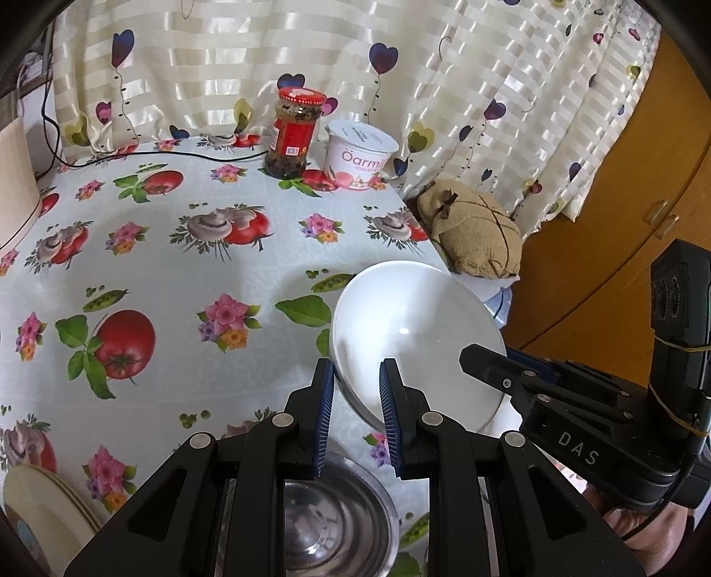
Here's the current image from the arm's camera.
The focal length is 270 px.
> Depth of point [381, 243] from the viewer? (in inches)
Looks like 13.9 inches.
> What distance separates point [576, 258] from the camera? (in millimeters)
Around 655 millimeters.
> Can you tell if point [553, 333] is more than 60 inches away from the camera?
no
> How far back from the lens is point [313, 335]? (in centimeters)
About 24.3 centimeters.
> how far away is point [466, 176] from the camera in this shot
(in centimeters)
Looks like 67.9 centimeters.
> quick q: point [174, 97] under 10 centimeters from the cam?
no
